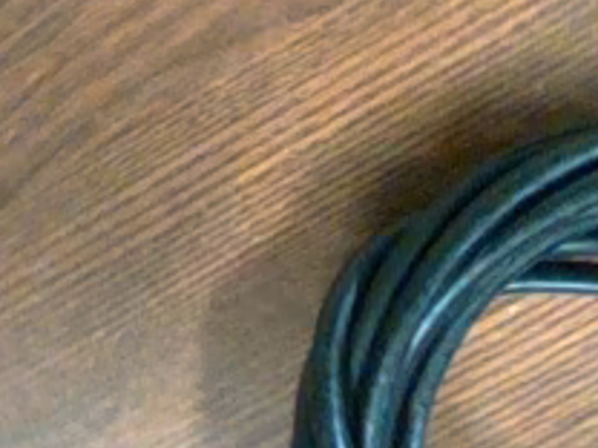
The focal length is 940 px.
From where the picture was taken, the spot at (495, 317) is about 174 millimetres away.
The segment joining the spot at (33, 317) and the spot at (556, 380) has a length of 99 millimetres.
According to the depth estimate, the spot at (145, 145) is 176 millimetres from the camera.
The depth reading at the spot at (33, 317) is 183 millimetres.
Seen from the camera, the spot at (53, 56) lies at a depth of 175 millimetres.
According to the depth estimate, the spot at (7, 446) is 187 millimetres from the camera.
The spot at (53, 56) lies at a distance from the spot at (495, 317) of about 96 millimetres.
